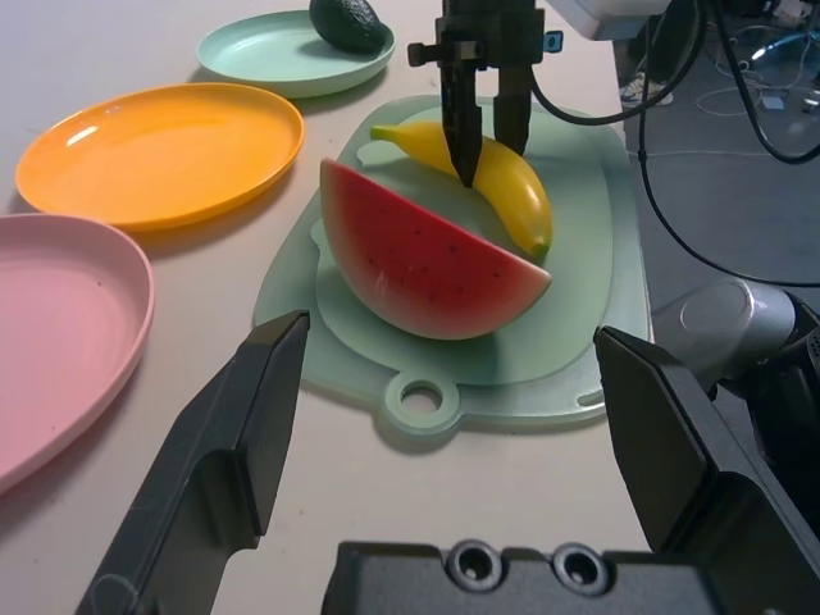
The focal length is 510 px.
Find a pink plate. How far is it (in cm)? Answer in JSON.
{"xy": [74, 278], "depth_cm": 29.3}
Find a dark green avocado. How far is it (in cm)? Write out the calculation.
Position in the image: (349, 24)
Opposite edges: (314, 26), (382, 26)
Apparent size = 382 - 314 = 68 px
Actual size: about 7.0 cm
Distance = focal length * actual size / apparent size = 510 * 7.0 / 68 = 52.5 cm
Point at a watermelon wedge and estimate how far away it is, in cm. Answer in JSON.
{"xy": [440, 282], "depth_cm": 22.0}
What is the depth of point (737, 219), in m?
1.642
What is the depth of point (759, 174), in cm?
180.4
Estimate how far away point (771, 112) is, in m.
2.054
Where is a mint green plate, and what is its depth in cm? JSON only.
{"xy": [274, 50], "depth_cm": 52.6}
